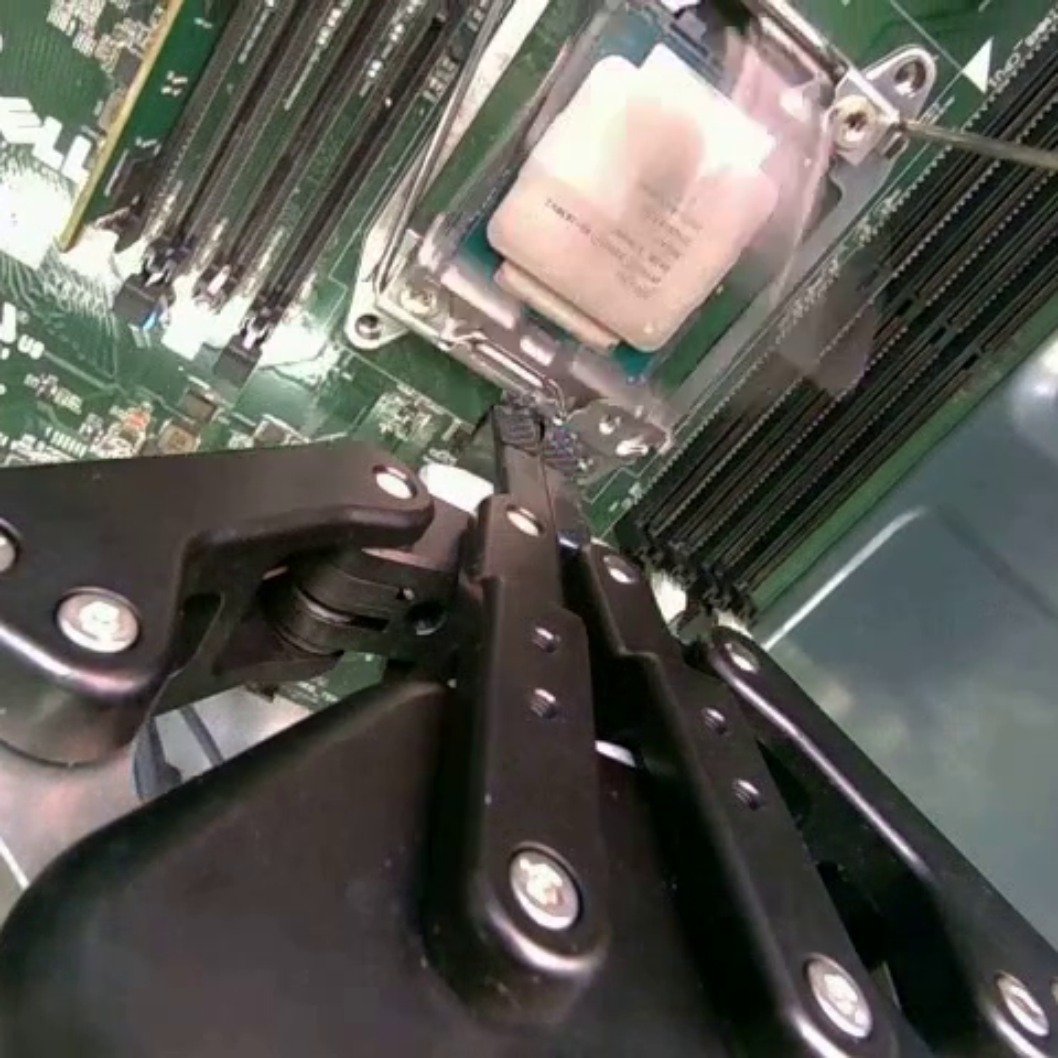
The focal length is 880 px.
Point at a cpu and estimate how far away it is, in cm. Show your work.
Position in the image: (638, 186)
Opposite edges: (542, 134), (728, 272)
Apparent size = √((728 - 542)² + (272 - 134)²) = 232 px
True size ≈ 4.3 cm
Depth = focal length × true size / apparent size = 880 × 4.3 / 232 = 16.3 cm
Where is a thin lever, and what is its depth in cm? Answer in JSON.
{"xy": [1034, 162], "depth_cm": 12.8}
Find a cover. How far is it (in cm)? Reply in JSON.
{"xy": [516, 318], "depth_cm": 17.1}
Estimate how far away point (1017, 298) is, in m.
0.17
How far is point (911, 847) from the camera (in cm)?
9.6
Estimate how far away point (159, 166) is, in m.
0.16
